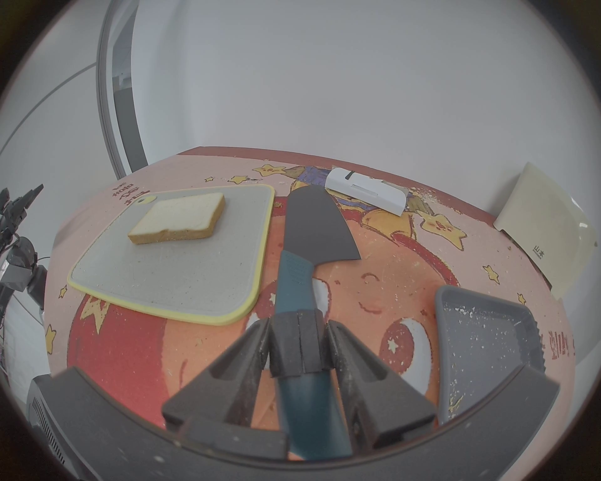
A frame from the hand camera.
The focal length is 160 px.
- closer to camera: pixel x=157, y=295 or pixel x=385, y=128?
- Pretty sure it's pixel x=157, y=295.
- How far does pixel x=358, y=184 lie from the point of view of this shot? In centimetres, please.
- It's 20.8 cm away.
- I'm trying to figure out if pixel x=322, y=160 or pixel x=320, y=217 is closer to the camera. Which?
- Looks like pixel x=320, y=217.
